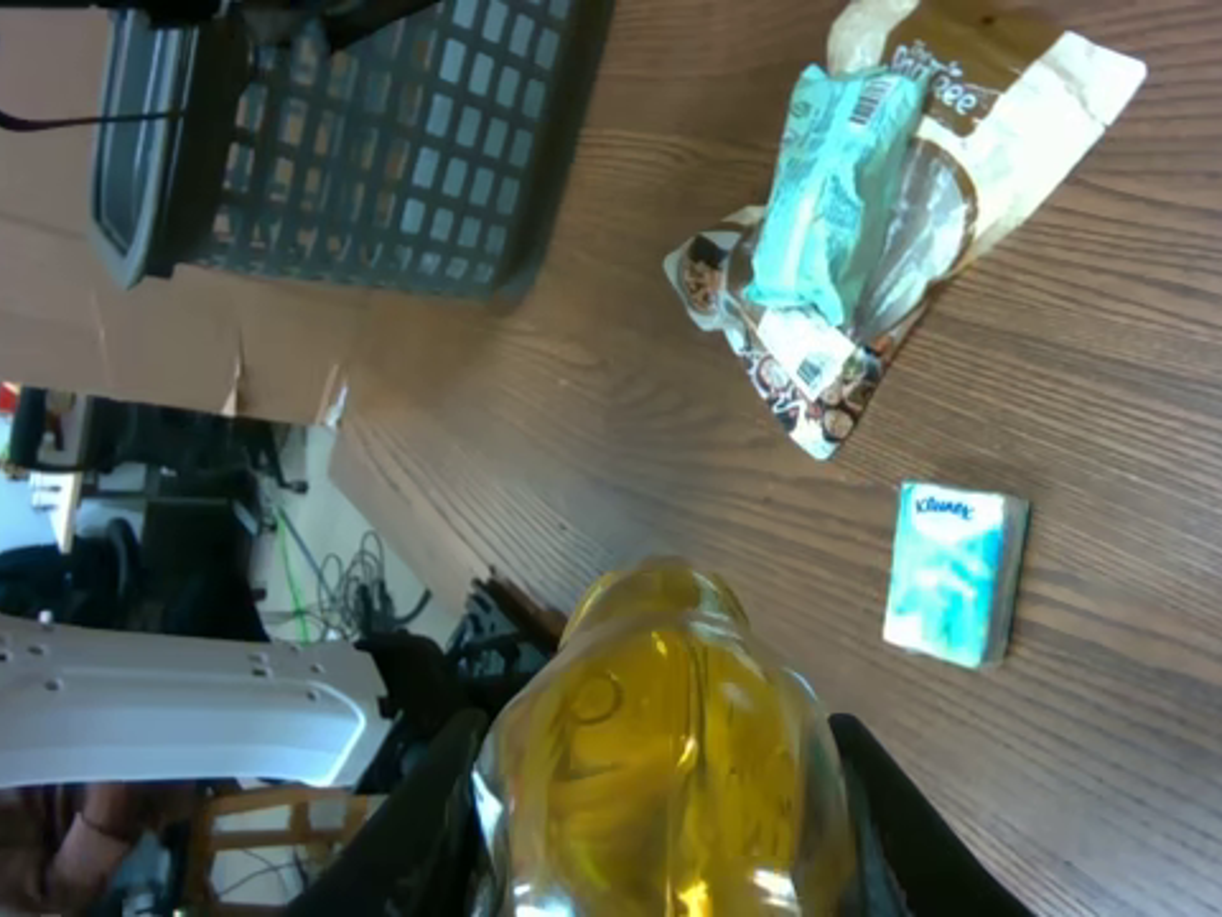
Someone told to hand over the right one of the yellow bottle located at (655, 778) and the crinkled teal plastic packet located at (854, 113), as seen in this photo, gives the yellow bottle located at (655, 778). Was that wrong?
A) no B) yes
B
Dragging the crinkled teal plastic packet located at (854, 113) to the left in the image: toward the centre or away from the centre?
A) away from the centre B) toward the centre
B
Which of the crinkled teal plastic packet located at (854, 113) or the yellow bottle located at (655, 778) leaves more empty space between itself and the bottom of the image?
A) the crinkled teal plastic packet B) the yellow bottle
A
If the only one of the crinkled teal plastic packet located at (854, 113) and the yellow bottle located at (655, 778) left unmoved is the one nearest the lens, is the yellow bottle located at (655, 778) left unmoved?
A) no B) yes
B
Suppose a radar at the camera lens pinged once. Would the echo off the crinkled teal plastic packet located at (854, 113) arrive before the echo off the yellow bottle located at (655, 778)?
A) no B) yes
A
